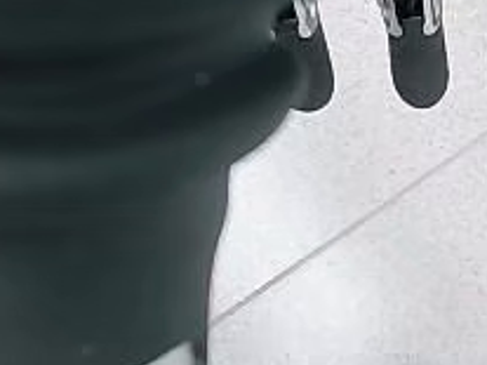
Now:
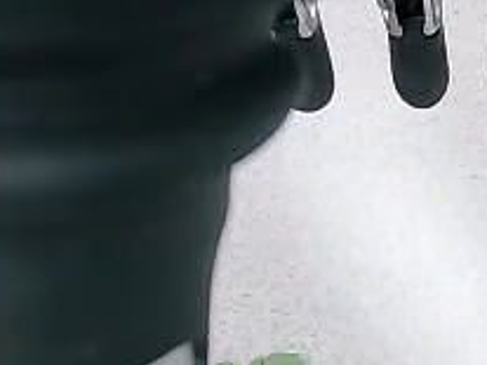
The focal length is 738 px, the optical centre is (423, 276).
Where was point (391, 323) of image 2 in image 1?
hidden
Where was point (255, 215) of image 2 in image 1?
out of view
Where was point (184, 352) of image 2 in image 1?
on the gripper
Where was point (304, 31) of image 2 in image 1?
on the gripper
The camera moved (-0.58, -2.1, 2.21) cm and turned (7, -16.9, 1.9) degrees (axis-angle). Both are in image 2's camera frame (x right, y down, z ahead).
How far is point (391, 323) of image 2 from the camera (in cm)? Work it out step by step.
In image 1: hidden, so can't triangulate
Estimated depth ≈ 60.4 cm
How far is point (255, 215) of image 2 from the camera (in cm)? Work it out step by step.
In image 1: out of view, so can't triangulate
Estimated depth ≈ 65.9 cm
